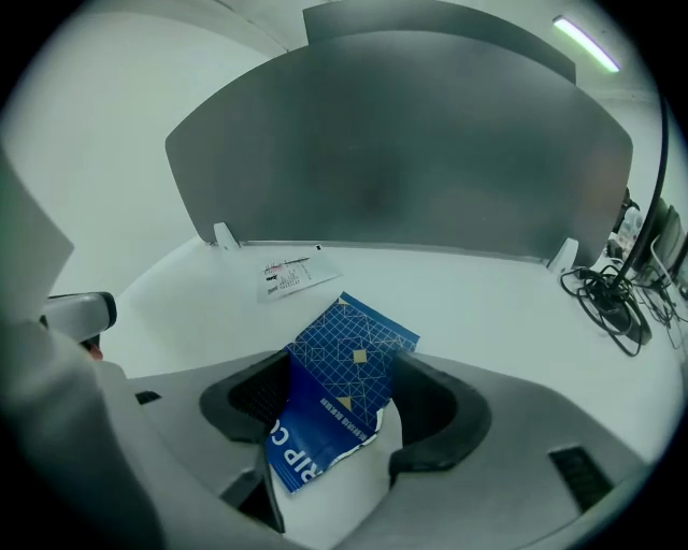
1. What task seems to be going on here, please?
Picking up a blue packet with a gripper
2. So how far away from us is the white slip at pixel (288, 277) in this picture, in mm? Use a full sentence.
The camera depth at the white slip at pixel (288, 277) is 184 mm.
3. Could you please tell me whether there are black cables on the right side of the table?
Yes, there are.
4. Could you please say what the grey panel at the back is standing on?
The white table
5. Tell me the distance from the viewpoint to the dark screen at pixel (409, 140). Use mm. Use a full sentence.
In camera coordinates, the dark screen at pixel (409, 140) has a depth of 124 mm.
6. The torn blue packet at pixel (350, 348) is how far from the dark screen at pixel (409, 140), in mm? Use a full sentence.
The vector from the dark screen at pixel (409, 140) to the torn blue packet at pixel (350, 348) has a length of 190 mm.
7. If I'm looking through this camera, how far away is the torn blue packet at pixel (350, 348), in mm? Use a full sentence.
In camera coordinates, the torn blue packet at pixel (350, 348) has a depth of 105 mm.
